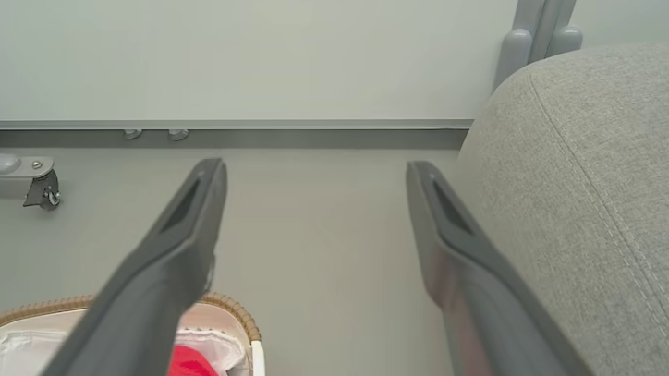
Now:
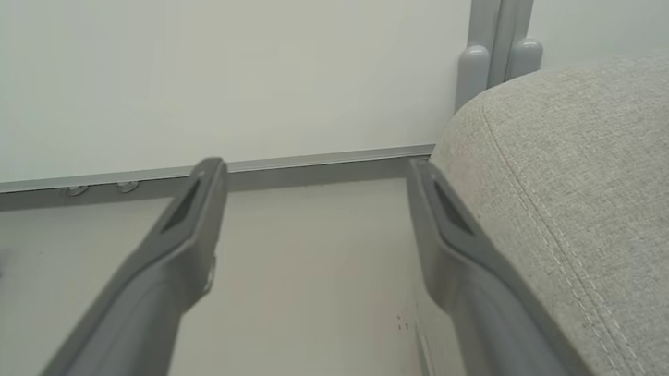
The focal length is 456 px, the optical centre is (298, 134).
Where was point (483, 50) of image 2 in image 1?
[527, 33]
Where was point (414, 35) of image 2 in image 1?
[463, 14]
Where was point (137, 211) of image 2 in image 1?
[186, 157]
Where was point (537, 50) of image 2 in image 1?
[577, 37]
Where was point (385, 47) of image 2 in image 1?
[435, 23]
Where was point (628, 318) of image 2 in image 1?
[642, 231]
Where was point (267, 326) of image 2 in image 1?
[305, 265]
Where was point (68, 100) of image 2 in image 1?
[138, 48]
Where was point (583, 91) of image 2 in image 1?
[621, 66]
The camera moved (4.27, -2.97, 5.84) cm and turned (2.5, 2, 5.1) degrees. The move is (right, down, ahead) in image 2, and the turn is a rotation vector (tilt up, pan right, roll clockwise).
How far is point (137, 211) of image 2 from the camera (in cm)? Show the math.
In image 1: (186, 157)
Lens distortion: small
Without the rotation = (186, 157) rotated by (-2.5, -2, -5.1) degrees = (172, 188)
Parallax in x = 172 - 137 = 35 px
Pixels from centre = 172 - 298 = -126 px
Depth = (focal length · move right - pixels from centre · move ahead) / parallax = (456 · 4.27 - (-126) · 5.84) / 35 = (1947.12 - (-735.84)) / 35 = 2682.96 / 35 = 76.7 cm
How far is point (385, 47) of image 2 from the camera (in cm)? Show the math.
In image 1: (435, 23)
Lens distortion: small
Without the rotation = (435, 23) rotated by (-2.5, -2, -5.1) degrees = (407, 34)
Parallax in x = 407 - 385 = 22 px
Pixels from centre = 407 - 298 = 109 px
Depth = (focal length · move right - pixels from centre · move ahead) / parallax = (456 · 4.27 - 109 · 5.84) / 22 = (1947.12 - 636.56) / 22 = 1310.56 / 22 = 59.6 cm
